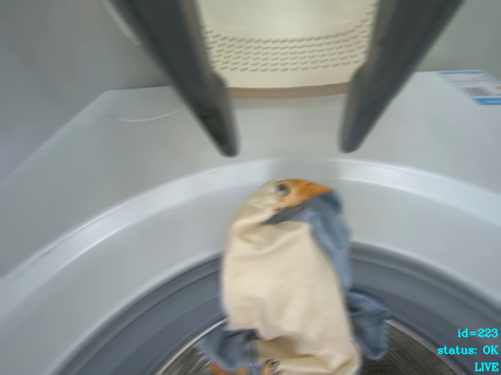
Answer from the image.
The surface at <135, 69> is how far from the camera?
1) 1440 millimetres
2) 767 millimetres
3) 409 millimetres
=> 3
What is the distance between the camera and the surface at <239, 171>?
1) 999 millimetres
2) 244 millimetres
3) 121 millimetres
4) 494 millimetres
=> 2
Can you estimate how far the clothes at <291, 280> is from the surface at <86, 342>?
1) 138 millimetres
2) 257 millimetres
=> 1
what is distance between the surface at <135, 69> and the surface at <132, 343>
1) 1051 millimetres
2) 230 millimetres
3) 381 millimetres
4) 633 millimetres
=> 3
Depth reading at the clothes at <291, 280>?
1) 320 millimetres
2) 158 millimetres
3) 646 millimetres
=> 2
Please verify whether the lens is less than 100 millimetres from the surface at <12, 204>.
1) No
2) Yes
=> 1
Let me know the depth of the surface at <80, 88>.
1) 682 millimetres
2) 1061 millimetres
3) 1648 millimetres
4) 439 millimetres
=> 4
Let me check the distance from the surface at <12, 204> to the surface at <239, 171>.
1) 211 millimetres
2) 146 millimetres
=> 1
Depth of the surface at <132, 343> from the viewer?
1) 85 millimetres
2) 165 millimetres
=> 2
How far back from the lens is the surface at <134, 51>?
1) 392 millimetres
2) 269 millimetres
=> 1
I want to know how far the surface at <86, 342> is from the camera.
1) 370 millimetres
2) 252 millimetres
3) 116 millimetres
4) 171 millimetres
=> 4
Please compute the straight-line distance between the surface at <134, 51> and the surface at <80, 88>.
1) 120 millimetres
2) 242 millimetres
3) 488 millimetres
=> 1
